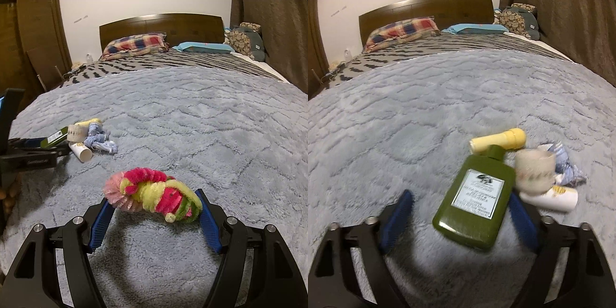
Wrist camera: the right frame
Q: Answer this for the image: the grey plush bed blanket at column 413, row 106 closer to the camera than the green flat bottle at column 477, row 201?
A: no
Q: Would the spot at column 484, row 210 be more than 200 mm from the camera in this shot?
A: no
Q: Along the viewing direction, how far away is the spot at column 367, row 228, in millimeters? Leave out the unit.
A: 61
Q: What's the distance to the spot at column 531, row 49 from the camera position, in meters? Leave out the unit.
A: 0.612
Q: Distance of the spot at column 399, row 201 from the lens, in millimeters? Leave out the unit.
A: 91
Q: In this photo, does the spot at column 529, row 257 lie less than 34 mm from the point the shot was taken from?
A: no
